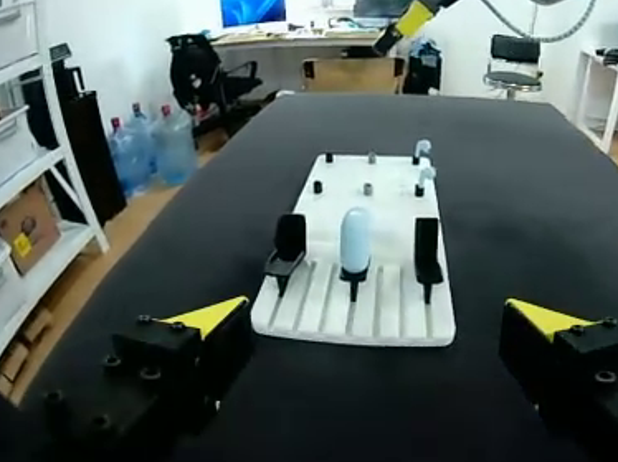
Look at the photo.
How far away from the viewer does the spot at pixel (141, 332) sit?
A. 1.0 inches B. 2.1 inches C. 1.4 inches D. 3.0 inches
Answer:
D
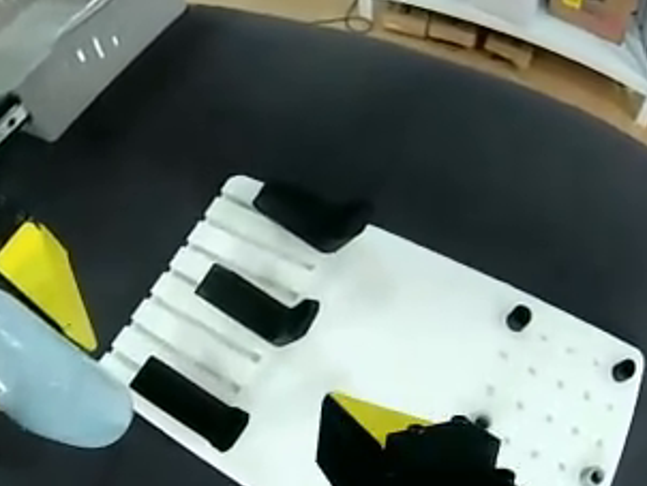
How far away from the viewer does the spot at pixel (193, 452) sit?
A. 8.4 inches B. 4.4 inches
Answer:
A
